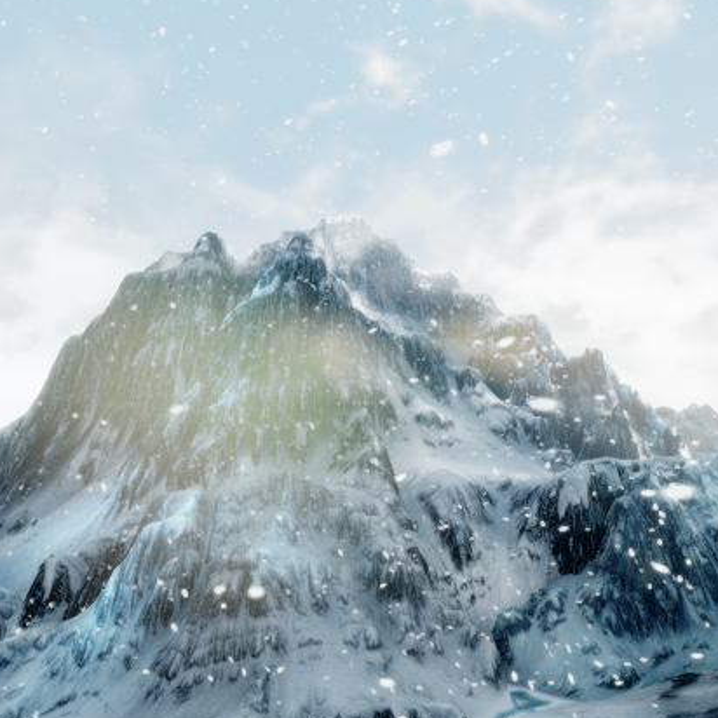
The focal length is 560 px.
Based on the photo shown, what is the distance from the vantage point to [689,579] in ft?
40.6

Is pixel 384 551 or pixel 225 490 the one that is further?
pixel 225 490

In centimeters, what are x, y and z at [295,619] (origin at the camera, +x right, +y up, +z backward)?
(-116, -501, -1091)

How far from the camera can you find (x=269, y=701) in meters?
8.83

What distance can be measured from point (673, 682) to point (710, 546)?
428 cm

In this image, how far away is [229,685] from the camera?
9.54 metres

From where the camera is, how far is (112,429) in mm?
32190

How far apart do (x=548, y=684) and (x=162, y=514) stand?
941 cm

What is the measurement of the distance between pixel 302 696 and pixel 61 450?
27.3 meters

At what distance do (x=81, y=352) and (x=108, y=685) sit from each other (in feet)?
97.8

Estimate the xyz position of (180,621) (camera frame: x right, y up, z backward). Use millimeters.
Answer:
(-3460, -5217, -11549)

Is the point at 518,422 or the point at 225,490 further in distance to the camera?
the point at 518,422

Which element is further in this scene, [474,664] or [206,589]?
[474,664]

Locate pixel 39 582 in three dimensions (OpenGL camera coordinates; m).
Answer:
(-8.55, -6.11, -16.25)

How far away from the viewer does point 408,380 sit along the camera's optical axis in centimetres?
3044

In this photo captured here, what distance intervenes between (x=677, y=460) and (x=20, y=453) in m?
32.5

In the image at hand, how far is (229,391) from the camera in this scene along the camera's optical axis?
2491cm

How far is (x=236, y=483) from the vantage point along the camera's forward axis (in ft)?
70.0

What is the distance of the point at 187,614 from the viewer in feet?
37.9

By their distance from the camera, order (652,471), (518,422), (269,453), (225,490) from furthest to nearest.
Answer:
(518,422)
(269,453)
(225,490)
(652,471)

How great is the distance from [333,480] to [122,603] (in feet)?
22.5

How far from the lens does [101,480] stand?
2883 centimetres

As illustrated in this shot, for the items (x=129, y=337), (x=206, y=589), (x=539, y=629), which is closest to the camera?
(x=206, y=589)
